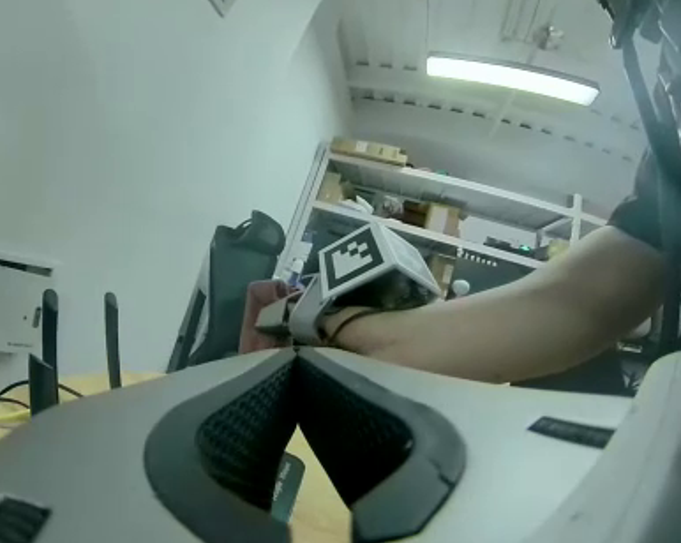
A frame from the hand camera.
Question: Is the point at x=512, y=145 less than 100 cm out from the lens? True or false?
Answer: False

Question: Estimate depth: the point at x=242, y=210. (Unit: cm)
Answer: Approximately 129.6 cm

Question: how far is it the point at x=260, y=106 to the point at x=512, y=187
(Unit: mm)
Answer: Approximately 2851 mm

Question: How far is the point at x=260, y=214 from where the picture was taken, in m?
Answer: Approximately 1.040 m

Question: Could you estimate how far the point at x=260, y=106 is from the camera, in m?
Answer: Approximately 0.815 m

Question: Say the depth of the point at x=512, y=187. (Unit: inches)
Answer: Approximately 103.3 in

